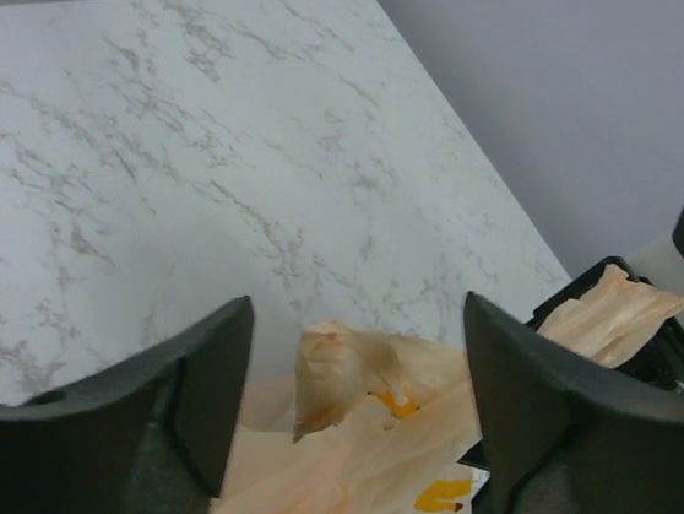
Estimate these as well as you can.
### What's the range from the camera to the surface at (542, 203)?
about 78.7 centimeters

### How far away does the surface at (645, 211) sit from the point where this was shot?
about 67.8 centimeters

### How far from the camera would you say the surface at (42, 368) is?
about 39.5 centimeters

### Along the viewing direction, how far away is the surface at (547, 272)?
about 73.0 centimeters

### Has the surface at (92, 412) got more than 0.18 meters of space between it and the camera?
nope

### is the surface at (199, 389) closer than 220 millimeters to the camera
yep

